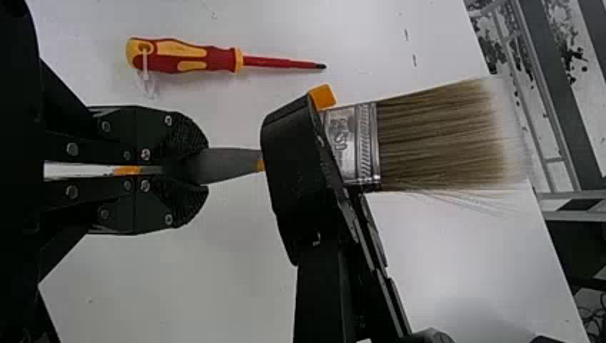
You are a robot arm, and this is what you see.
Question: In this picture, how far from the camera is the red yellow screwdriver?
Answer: 26.6 cm.

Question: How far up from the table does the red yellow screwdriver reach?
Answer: 3.2 cm.

